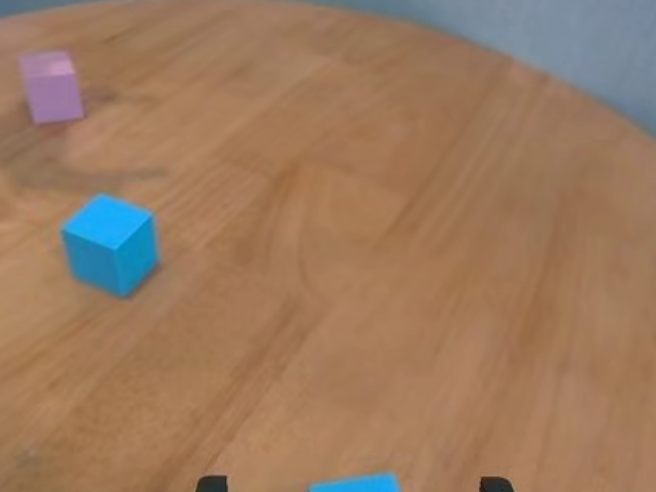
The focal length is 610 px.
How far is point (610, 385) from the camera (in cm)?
28.4
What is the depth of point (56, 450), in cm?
23.4
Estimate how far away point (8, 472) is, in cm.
22.6
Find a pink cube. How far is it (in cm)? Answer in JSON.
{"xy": [50, 72], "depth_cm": 36.1}
